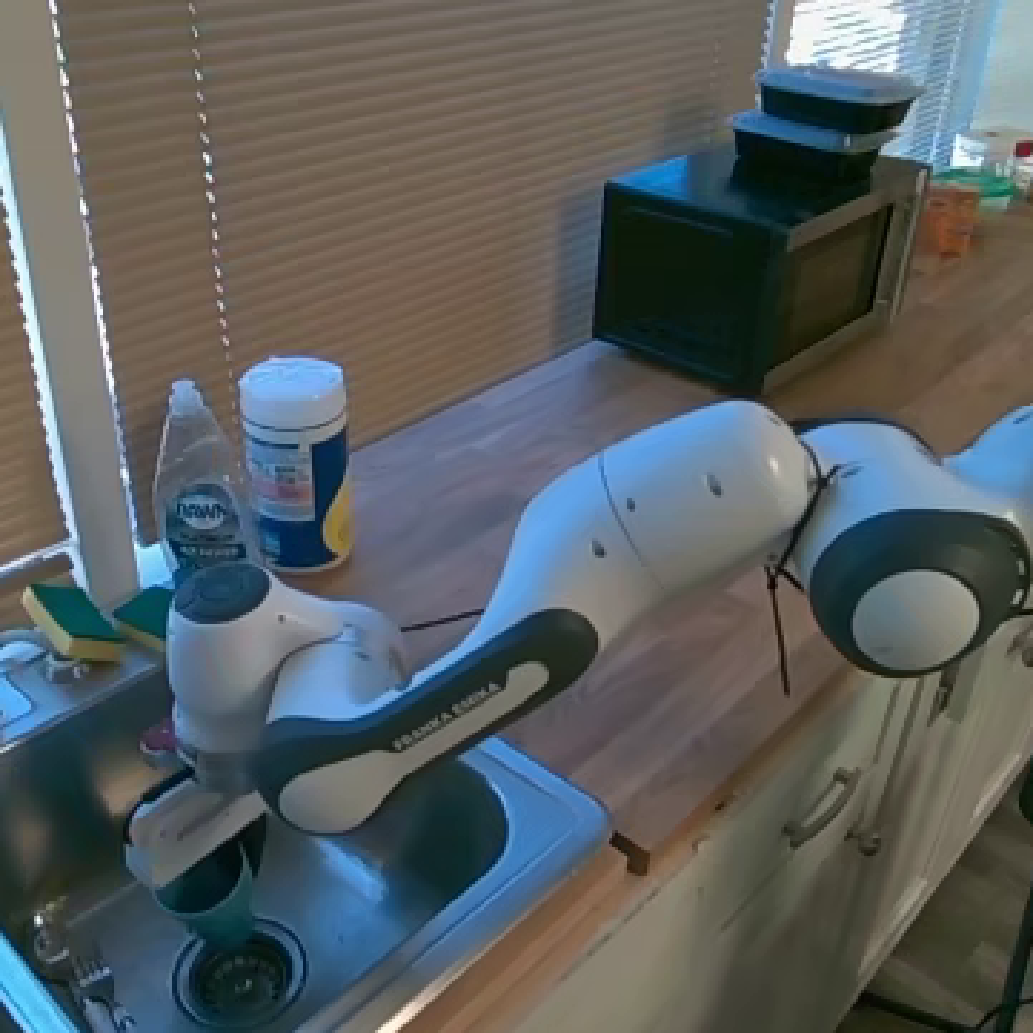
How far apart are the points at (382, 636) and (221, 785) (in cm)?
17.9
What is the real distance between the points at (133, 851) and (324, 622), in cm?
24.9
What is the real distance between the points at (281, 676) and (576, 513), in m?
0.249
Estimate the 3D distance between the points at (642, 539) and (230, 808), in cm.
43.1
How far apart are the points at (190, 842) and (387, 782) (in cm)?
23.7
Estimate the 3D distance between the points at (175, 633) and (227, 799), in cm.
18.7
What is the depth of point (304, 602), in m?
0.843
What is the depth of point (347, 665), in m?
0.816
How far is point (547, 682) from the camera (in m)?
0.733
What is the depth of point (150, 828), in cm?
88.0
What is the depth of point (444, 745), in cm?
75.6
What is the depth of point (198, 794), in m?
0.902
